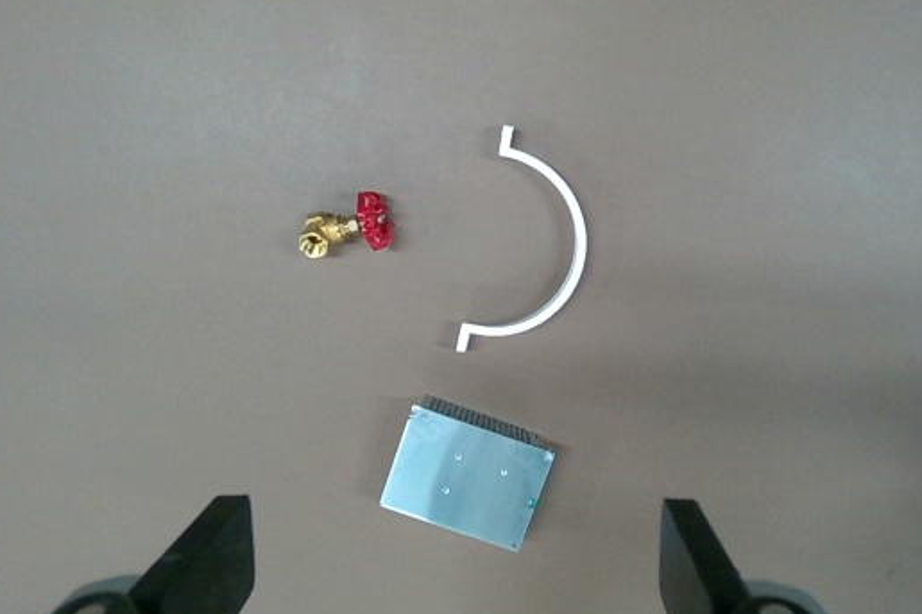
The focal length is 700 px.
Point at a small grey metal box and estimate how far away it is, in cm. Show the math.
Location: (468, 471)
Endpoints: (398, 448), (539, 495)
Span in pixels = sqrt((539 - 398)^2 + (495 - 448)^2) = 149 px
Actual span: about 13.0 cm
Depth = focal length * actual span / span in pixels = 700 * 13.0 / 149 = 61.1 cm
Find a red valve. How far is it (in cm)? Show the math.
Location: (376, 230)
Endpoints: (366, 192), (381, 247)
Span in pixels = sqrt((381 - 366)^2 + (247 - 192)^2) = 57 px
Actual span: about 4.8 cm
Depth = focal length * actual span / span in pixels = 700 * 4.8 / 57 = 58.9 cm
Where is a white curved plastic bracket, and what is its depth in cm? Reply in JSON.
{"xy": [507, 151], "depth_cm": 58.7}
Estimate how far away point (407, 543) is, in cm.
65.2
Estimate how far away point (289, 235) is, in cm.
61.8
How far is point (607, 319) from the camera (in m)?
0.622
